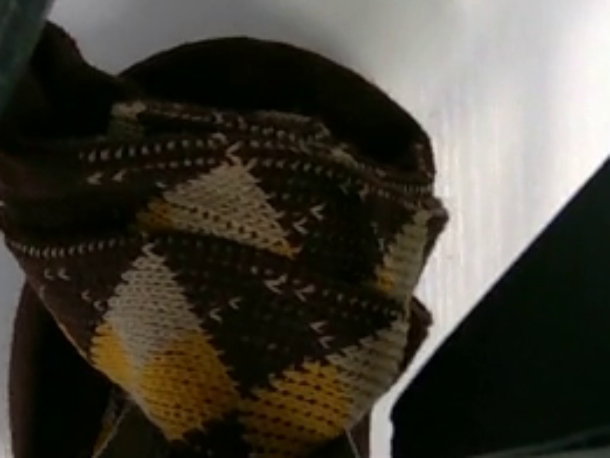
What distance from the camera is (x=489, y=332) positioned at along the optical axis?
0.421 ft

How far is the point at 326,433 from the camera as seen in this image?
0.366ft

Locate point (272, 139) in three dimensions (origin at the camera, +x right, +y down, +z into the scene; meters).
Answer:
(-0.004, -0.011, 0.112)

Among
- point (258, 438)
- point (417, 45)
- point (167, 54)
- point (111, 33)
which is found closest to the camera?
point (258, 438)

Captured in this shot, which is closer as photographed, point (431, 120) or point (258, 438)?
point (258, 438)

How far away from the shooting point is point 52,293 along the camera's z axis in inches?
4.84

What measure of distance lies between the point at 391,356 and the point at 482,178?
3.24 inches

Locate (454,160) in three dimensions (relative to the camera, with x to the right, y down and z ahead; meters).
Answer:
(0.030, -0.014, 0.189)

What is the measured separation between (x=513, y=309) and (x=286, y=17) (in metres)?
0.073

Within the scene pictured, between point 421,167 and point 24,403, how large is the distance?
2.90 inches

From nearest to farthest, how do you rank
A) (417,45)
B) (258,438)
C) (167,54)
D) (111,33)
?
(258,438)
(167,54)
(111,33)
(417,45)

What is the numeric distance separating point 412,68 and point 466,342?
0.225 ft

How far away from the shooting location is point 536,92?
19.4 cm

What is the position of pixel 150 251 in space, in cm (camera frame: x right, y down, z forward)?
(-1.9, 0.3, 11.2)

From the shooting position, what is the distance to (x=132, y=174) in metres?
0.112

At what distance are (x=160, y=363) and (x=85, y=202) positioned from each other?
0.023m

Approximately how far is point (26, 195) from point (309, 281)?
0.127 feet

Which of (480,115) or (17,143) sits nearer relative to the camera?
(17,143)

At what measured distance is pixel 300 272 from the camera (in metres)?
0.111

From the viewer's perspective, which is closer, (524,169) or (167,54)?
(167,54)

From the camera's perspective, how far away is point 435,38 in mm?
182

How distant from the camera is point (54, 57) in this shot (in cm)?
12.3

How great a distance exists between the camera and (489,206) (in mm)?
195
